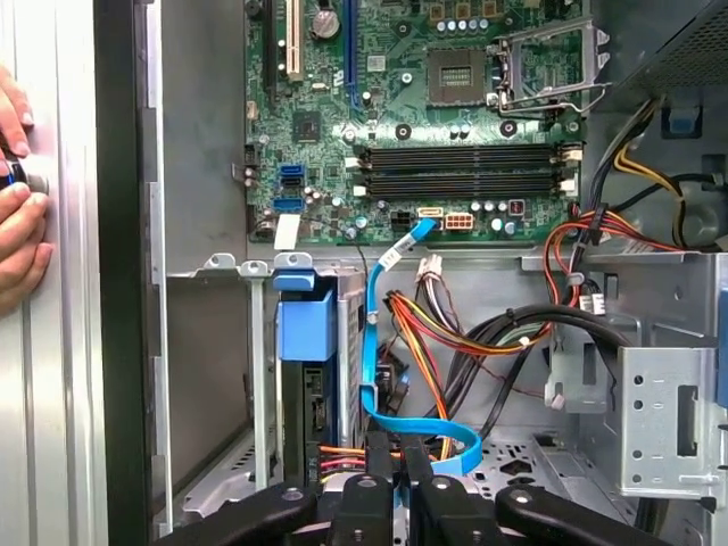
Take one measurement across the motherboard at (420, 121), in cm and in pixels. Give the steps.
Real size ≈ 24.7 cm
Edges: (246, 120), (583, 123)
Size in the image = √((583 − 246)² + (123 − 120)²) = 337 px
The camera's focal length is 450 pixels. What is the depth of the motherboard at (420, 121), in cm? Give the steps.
Depth = focal length × real size / size in the image = 450 × 24.7 / 337 = 33.0 cm
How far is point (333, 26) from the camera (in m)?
0.329
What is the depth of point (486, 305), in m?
0.340
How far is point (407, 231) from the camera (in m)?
0.332
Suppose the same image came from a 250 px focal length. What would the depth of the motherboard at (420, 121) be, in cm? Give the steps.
Depth = focal length × real size / size in the image = 250 × 24.7 / 337 = 18.3 cm
